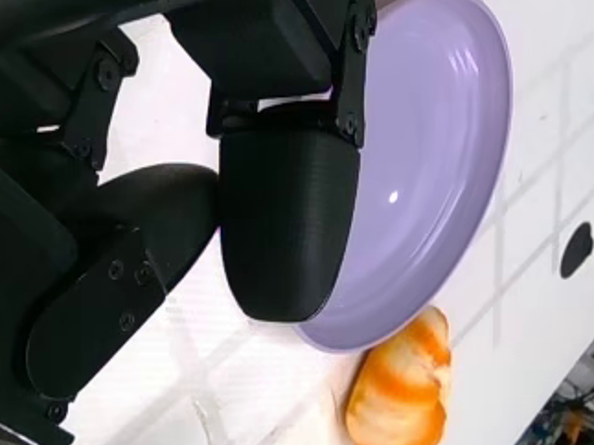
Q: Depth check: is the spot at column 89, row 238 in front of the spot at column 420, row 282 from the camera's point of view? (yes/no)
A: yes
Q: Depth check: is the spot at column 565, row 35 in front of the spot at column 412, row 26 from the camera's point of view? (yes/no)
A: no
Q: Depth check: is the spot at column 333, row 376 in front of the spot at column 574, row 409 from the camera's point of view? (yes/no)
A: yes
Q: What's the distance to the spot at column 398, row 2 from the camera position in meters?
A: ~0.338 m
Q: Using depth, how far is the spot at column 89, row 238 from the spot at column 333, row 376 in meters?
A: ~0.377 m
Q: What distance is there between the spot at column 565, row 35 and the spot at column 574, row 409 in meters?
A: ~2.300 m
